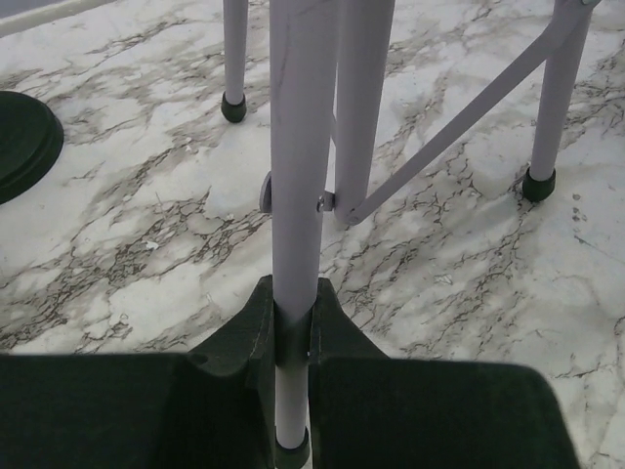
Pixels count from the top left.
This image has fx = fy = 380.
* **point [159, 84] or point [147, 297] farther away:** point [159, 84]
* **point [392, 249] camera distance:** 25cm
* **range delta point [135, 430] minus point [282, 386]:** -10cm
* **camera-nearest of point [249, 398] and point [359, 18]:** point [249, 398]
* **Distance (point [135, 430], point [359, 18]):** 15cm
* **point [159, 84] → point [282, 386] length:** 30cm
